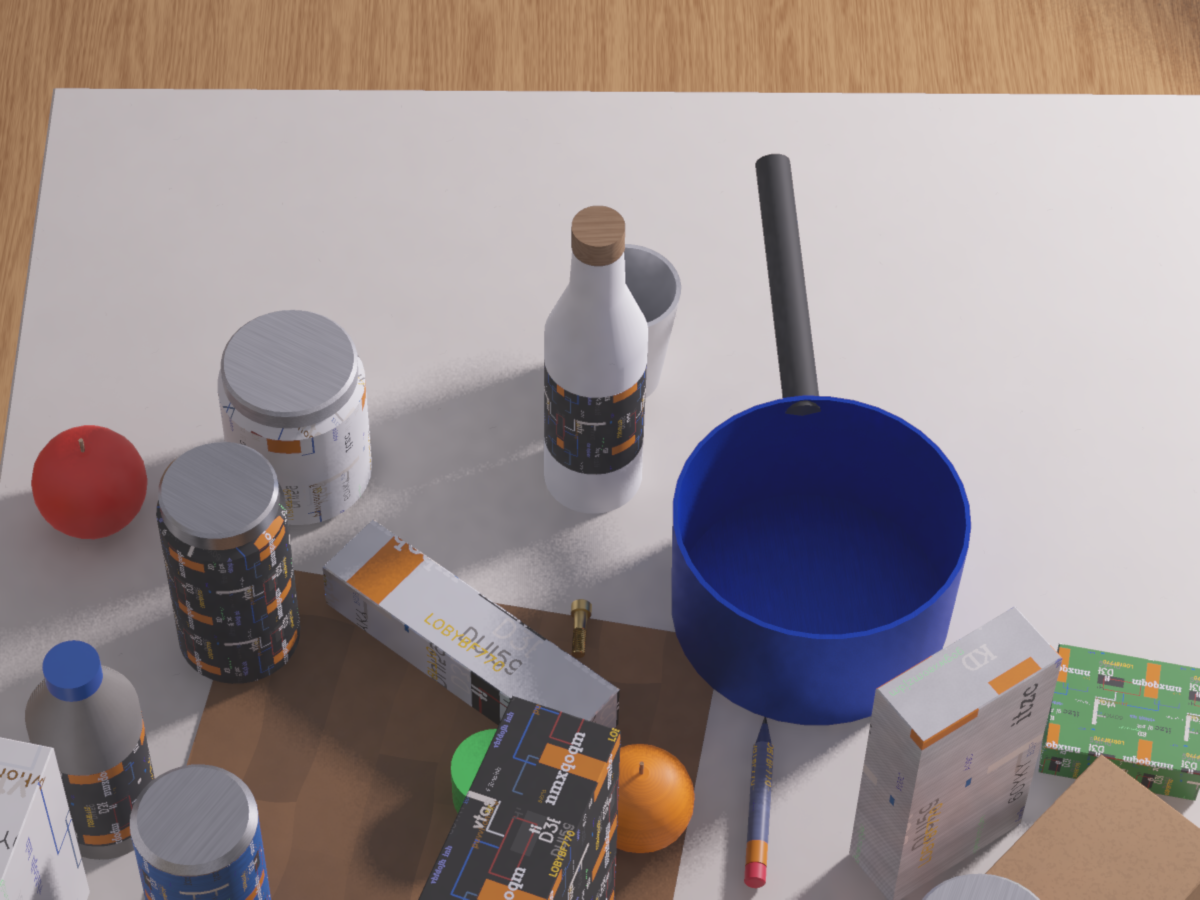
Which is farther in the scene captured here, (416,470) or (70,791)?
(416,470)

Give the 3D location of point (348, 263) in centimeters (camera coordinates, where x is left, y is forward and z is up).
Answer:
(16.2, 194.2, 12.0)

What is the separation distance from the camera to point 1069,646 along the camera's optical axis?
1739 millimetres

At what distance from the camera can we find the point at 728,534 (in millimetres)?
1811

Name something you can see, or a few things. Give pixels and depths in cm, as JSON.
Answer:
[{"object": "pot", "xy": [812, 528], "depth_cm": 181.5}, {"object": "marker", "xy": [759, 809], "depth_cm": 169.1}]

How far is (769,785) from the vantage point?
1.703 meters

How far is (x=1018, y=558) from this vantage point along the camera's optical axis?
5.941 feet

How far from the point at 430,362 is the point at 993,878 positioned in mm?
559

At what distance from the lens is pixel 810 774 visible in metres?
1.719

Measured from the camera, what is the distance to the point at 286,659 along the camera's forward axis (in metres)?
1.748

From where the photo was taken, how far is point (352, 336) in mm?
1906

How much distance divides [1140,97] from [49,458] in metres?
0.779

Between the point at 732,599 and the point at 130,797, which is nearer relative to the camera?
the point at 130,797

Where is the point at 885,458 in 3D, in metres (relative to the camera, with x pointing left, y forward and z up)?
(-0.169, 1.781, -0.005)

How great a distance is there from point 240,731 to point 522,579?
193 millimetres

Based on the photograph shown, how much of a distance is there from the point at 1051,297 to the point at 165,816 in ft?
2.296

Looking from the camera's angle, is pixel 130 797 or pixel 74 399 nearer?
pixel 130 797

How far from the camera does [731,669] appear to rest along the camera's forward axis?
1.718 m
